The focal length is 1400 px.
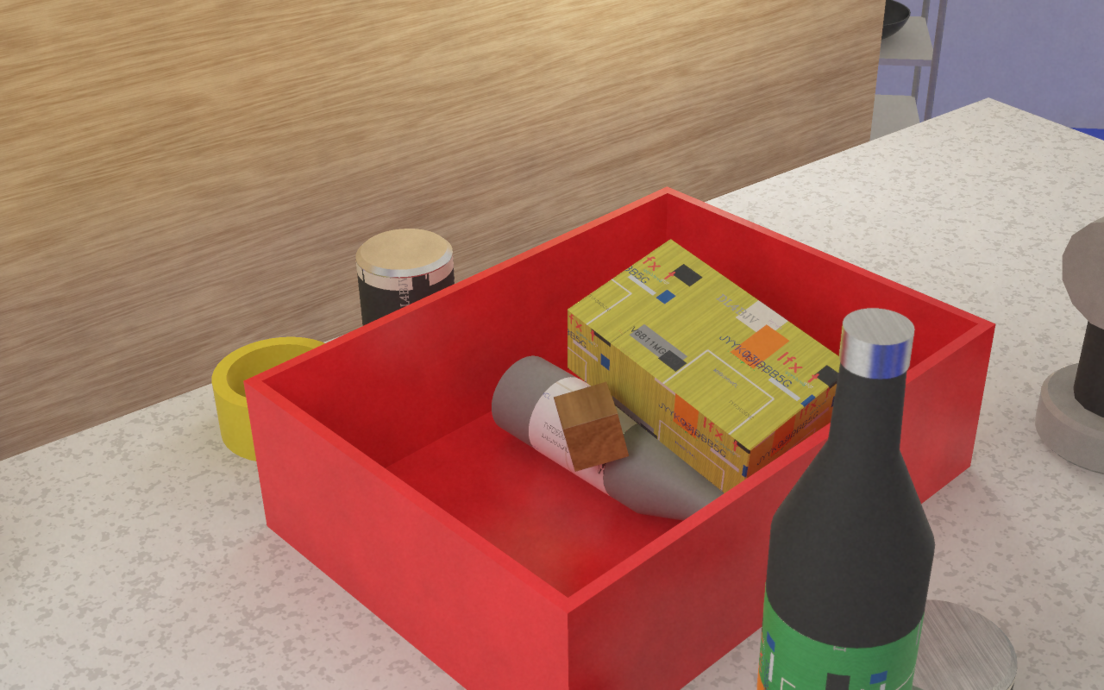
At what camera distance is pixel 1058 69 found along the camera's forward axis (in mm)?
3727

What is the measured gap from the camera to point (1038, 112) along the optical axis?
3.798 meters

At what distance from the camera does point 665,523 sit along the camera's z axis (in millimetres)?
951

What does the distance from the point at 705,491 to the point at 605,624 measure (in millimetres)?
191

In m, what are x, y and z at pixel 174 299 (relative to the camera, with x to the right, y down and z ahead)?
(-0.341, -0.041, 1.261)

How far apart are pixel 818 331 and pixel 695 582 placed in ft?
1.057

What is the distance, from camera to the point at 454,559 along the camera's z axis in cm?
77.7

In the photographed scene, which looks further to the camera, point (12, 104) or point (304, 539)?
point (12, 104)

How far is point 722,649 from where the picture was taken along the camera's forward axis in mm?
844

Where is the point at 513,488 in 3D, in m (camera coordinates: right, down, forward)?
(-0.027, 0.101, 0.986)

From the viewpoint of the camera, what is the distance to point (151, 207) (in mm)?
1208

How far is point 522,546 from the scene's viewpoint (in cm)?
93.3

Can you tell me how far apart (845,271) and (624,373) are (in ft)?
0.660

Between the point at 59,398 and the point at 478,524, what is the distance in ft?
1.582

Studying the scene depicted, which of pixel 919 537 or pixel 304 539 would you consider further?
pixel 304 539

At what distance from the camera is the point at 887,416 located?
0.604 meters

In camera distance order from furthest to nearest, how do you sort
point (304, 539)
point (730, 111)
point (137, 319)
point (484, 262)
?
point (730, 111) → point (484, 262) → point (137, 319) → point (304, 539)
